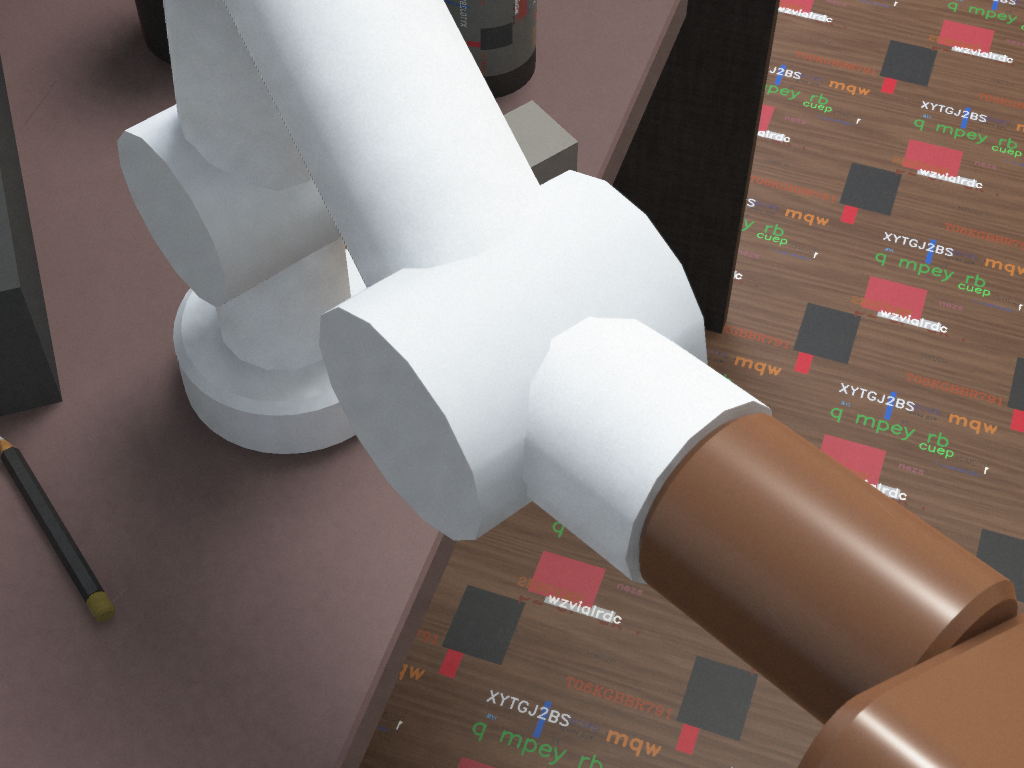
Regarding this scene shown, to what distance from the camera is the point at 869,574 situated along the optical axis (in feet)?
1.179

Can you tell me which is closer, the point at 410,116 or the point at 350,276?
the point at 410,116

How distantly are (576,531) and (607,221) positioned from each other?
0.268 ft

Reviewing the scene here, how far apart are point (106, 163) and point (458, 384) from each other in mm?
434

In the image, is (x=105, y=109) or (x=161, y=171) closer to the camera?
(x=161, y=171)

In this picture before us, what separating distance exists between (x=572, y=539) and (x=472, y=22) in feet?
2.253

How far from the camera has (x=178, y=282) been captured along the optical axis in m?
0.733

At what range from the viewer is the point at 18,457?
26.20 inches

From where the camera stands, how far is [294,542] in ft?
2.132

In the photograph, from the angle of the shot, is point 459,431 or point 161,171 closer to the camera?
point 459,431

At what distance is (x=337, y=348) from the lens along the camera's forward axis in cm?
43.6

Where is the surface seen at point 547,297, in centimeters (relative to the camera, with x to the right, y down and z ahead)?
(0.9, -2.2, 41.3)

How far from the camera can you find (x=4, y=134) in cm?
73.2

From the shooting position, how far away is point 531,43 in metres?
0.797

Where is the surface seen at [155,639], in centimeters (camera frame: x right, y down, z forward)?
(-13.7, 9.8, 62.3)

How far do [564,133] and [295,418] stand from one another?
0.200 meters

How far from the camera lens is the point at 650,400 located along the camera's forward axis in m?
0.394
